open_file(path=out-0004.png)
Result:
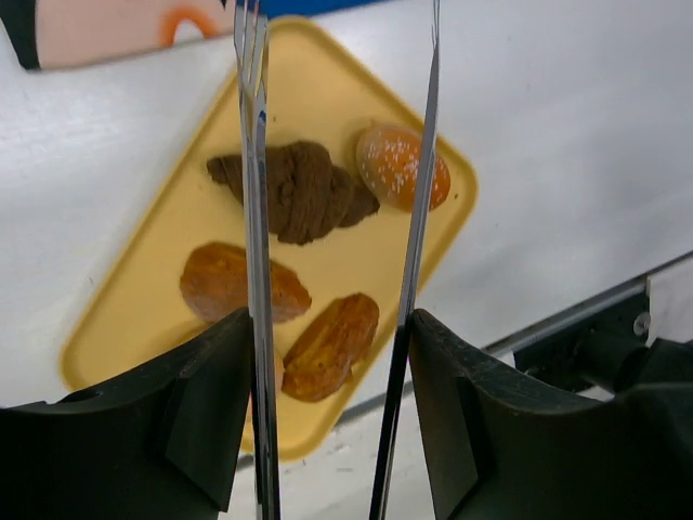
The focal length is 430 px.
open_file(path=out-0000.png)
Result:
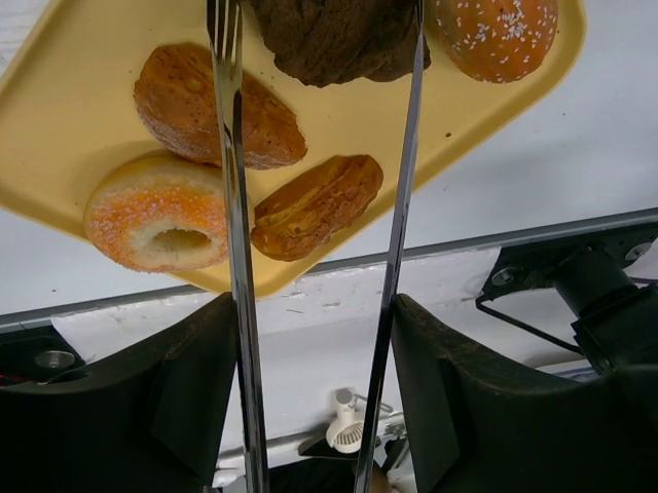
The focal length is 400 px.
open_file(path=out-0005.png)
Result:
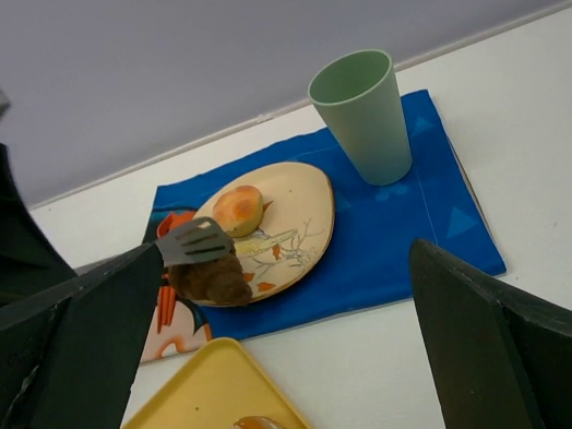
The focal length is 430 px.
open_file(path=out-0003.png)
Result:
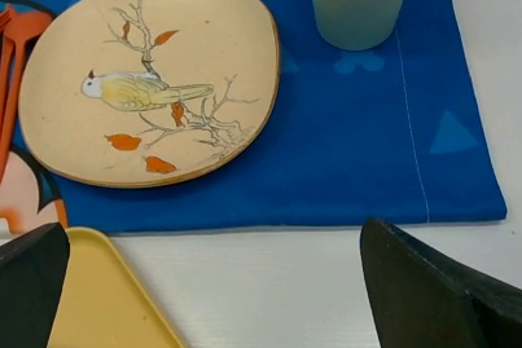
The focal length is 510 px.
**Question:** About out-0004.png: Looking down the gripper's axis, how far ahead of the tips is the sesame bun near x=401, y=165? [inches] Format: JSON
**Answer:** {"value_in": 6.3}

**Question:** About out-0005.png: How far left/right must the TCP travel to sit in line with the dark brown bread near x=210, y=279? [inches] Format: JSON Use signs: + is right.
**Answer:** {"right_in": -3.0}

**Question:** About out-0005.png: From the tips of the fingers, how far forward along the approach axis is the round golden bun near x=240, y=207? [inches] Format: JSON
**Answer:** {"value_in": 8.9}

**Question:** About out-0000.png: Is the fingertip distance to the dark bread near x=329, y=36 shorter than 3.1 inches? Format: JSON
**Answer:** {"value": false}

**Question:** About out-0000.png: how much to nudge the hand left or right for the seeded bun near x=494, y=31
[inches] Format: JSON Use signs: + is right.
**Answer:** {"right_in": 3.1}

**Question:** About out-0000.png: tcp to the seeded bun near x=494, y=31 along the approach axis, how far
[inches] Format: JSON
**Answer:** {"value_in": 4.3}

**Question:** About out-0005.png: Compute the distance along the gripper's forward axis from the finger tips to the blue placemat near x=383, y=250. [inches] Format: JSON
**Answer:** {"value_in": 5.7}

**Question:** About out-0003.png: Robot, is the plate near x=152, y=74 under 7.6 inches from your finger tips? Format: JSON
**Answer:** {"value": false}

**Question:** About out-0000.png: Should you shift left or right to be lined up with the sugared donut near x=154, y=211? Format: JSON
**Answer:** {"value": "left"}

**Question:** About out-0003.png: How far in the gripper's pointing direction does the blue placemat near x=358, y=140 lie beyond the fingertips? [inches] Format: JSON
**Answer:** {"value_in": 6.1}

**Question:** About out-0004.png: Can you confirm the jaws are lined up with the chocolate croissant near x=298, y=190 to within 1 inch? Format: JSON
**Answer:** {"value": false}

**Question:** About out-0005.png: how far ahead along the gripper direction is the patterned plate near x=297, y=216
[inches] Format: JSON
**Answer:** {"value_in": 8.5}

